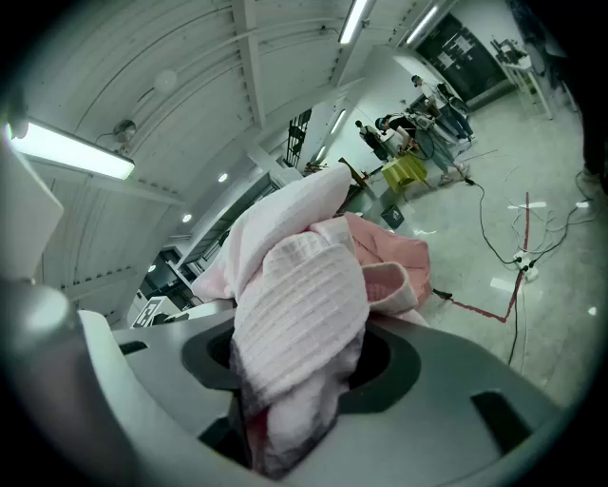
What's the z-distance of the point at column 191, row 169 from the camera? 5.7 feet
The point at column 186, row 170 and the point at column 186, row 211: which is further from the camera? the point at column 186, row 211
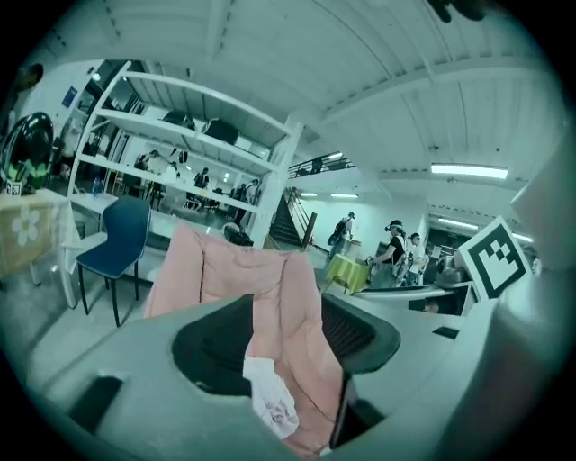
What's the z-distance of the point at column 220, row 149 from the camera? 3.4 feet
The point at column 341, row 175 and the point at column 356, row 111: which is further from the camera? the point at column 341, row 175
